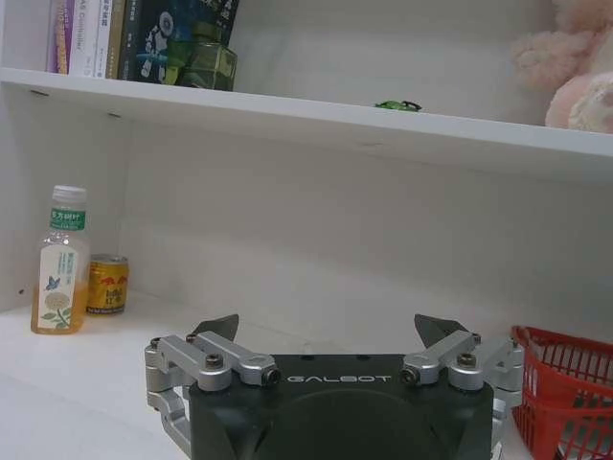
the bottle at 56,258 vs the red basket at 566,393 depth delta: 0.114 meters
the surface at 243,69 vs the surface at 487,161 depth delta: 0.194 meters
the surface at 249,263 vs the surface at 427,201 depth delta: 0.094 meters
the surface at 327,256 vs the surface at 55,404 depth delta: 0.258 meters
range to the surface at 77,334: 0.529 meters
